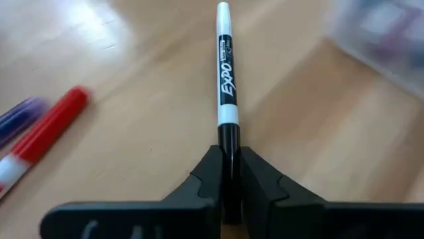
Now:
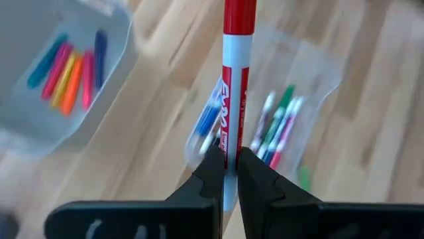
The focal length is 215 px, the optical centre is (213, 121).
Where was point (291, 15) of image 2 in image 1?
out of view
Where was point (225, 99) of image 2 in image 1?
moved
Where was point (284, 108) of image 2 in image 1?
out of view
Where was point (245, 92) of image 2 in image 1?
moved
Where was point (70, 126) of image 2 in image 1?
out of view
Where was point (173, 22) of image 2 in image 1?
out of view
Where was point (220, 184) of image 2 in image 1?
on the gripper
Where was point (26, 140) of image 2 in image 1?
out of view
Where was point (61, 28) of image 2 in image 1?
out of view
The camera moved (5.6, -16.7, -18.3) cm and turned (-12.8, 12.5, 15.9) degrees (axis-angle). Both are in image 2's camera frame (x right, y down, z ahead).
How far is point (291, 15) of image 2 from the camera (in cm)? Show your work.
Same point in image 1: out of view, so can't triangulate
Depth: about 35.9 cm
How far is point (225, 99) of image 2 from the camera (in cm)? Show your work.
Same point in image 1: it moved, so can't triangulate
Depth: about 8.4 cm
